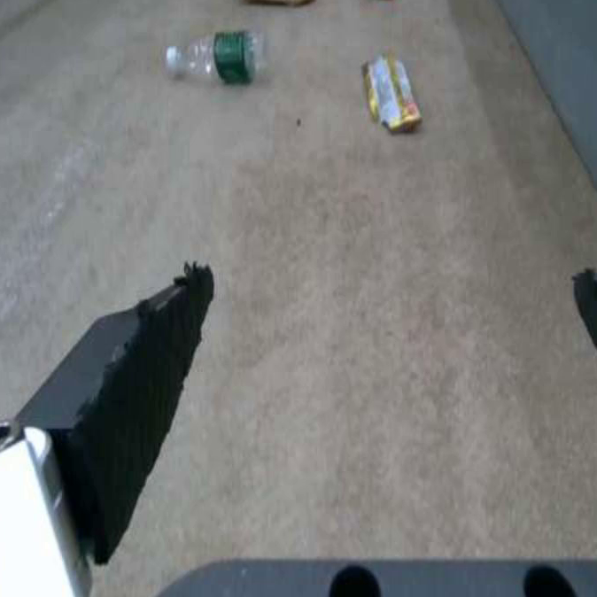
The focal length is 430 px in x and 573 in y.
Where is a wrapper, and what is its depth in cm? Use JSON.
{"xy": [391, 95], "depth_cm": 70.4}
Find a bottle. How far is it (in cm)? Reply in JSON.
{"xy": [216, 58], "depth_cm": 73.6}
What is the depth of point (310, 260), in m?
0.501
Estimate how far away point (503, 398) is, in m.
0.397
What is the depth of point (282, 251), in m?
0.509
